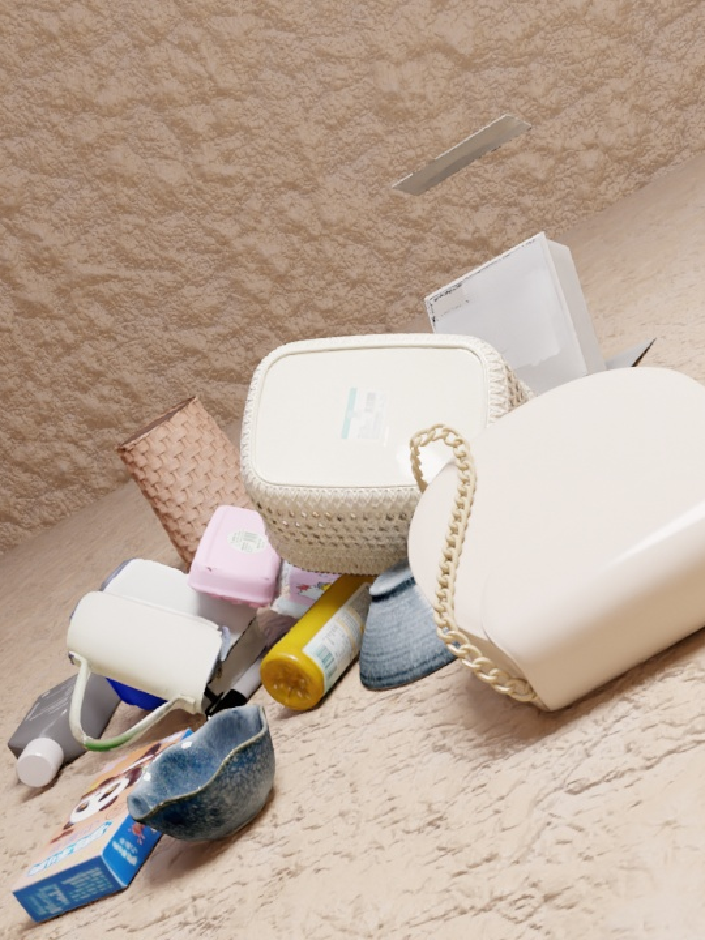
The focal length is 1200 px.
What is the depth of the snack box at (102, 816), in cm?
87.3
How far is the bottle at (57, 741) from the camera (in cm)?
117.9
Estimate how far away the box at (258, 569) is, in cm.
109.5
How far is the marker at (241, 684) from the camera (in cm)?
102.7
